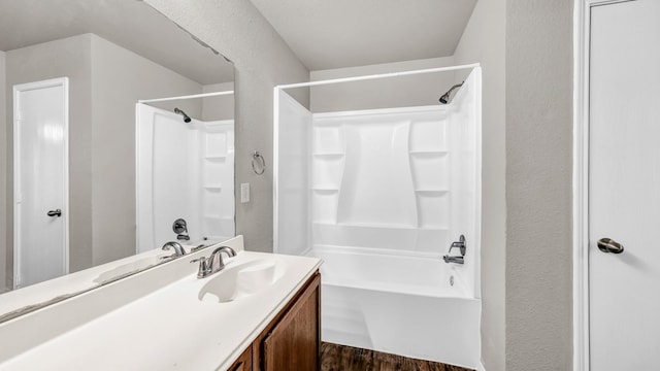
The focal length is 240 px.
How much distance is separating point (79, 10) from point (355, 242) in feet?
8.18

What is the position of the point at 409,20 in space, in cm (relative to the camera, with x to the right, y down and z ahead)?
(62, -129, 188)

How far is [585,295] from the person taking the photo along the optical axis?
1.13 metres

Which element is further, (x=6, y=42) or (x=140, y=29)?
(x=140, y=29)

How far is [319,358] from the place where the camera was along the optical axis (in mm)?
1225

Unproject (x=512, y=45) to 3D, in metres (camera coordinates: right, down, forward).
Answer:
(0.89, -0.68, 1.17)

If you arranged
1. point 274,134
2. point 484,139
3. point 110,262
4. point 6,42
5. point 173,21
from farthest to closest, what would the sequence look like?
1. point 274,134
2. point 484,139
3. point 173,21
4. point 110,262
5. point 6,42

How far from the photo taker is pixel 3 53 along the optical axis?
60cm

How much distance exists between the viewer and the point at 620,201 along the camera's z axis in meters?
1.09

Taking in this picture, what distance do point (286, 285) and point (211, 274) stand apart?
366mm

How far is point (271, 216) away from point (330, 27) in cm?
161

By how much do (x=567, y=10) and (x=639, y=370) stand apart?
1.68 metres

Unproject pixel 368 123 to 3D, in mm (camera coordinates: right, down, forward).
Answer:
(424, -685, 2645)

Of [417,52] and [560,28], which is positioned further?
[417,52]

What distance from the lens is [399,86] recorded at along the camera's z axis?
2611mm

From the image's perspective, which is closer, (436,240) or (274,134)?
(274,134)

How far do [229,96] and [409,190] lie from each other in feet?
6.27

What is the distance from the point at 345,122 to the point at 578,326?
2280 mm

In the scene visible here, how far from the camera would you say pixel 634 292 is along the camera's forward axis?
108 centimetres

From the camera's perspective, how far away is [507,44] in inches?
46.3

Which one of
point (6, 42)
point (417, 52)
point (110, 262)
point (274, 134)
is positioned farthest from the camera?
point (417, 52)

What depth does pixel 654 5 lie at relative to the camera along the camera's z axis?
105 cm

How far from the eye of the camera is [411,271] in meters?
2.43
